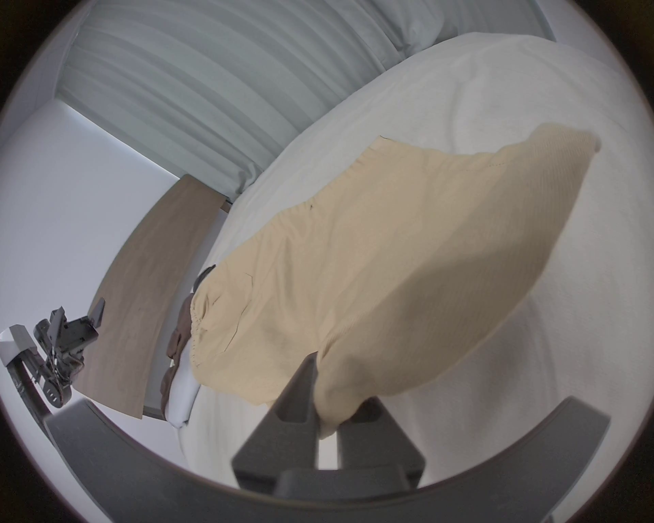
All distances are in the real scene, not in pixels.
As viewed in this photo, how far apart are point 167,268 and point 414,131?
46.45 inches

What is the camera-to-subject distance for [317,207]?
214mm

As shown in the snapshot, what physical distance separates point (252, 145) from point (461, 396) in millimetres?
1364

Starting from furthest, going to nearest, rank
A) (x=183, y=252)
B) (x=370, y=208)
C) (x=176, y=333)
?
(x=183, y=252) → (x=176, y=333) → (x=370, y=208)

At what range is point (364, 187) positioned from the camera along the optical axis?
0.552ft

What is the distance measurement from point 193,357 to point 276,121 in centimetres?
119.1

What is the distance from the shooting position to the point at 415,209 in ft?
0.394

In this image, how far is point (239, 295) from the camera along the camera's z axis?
0.795 ft

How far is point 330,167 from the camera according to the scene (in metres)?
0.304

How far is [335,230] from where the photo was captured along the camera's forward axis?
0.535 ft

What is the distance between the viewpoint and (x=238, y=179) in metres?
1.131

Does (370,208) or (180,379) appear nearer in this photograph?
(370,208)

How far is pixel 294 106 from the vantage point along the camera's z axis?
0.795 m

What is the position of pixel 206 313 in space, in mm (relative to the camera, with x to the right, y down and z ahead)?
(-216, 91, 274)

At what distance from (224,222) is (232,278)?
3.480 feet

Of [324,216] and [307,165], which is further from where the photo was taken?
[307,165]

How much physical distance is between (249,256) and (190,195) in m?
1.244

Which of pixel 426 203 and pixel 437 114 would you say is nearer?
pixel 426 203

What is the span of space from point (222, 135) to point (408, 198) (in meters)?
1.291

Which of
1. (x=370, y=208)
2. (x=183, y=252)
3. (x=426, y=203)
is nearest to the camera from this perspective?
(x=426, y=203)

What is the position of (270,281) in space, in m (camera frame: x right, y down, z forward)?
(-0.064, 0.022, 0.195)

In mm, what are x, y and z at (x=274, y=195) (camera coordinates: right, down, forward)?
(-155, -198, 493)

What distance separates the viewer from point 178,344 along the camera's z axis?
38.1 centimetres
